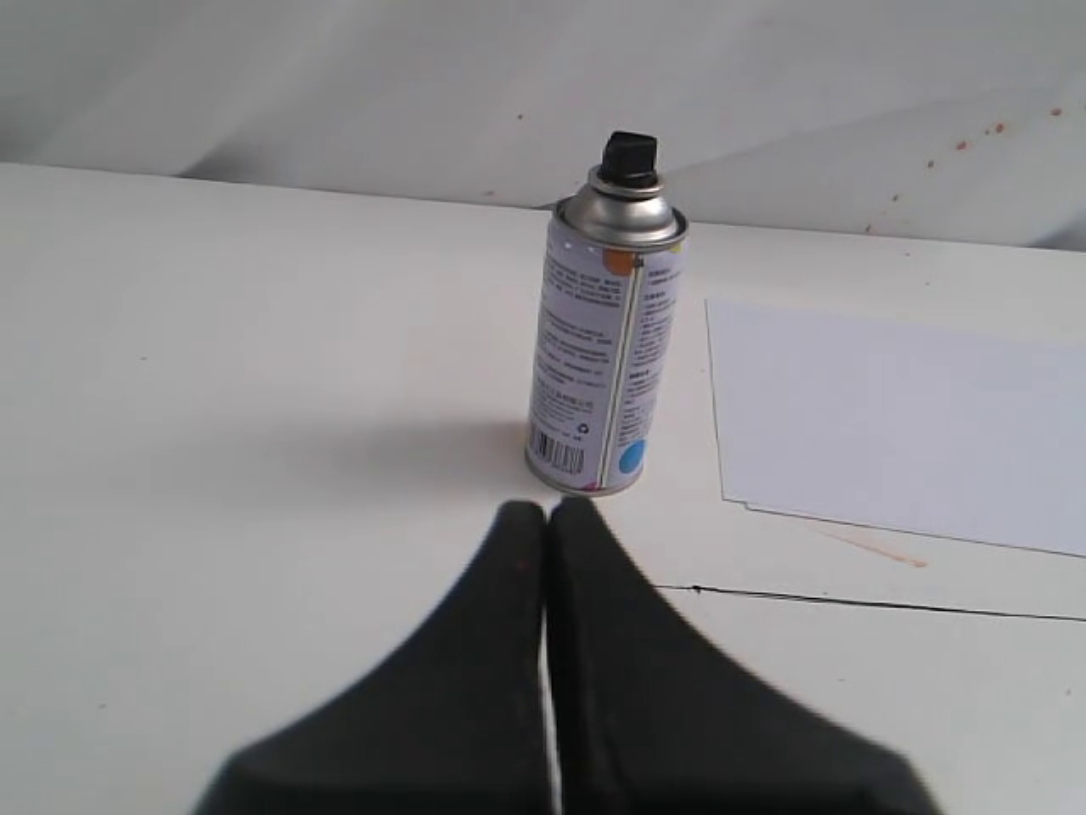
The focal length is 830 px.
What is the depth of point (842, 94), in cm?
63.1
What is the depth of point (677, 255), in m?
0.336
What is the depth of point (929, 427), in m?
0.473
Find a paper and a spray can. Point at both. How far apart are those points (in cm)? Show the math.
Paper: pixel (900, 425), depth ≈ 47.2 cm
Spray can: pixel (604, 345), depth ≈ 34.7 cm
Difference across the image ≈ 18.0 cm
Depth difference = 47.2 − 34.7 = 12.5 cm
Straight-line distance = √(difference across the image² + depth difference²) = √(18.0² + 12.5²) = 21.9 cm
